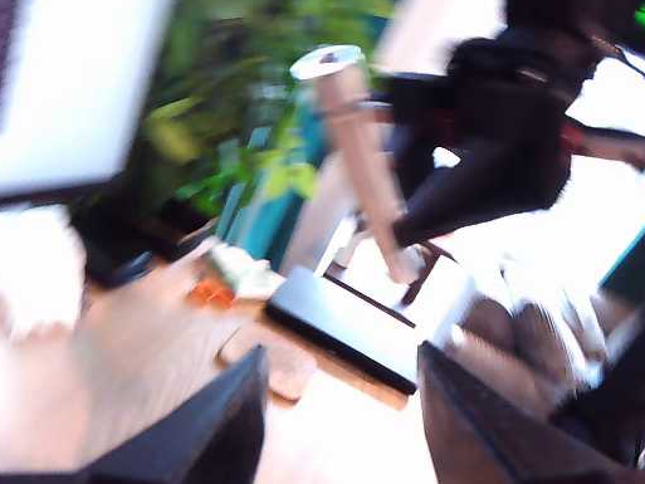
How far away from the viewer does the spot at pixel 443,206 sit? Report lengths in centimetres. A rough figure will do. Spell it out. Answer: twenty-four centimetres
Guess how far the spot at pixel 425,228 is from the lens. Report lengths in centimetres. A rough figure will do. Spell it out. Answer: twenty-four centimetres
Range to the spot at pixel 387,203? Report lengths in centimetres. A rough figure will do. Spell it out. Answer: twenty-four centimetres
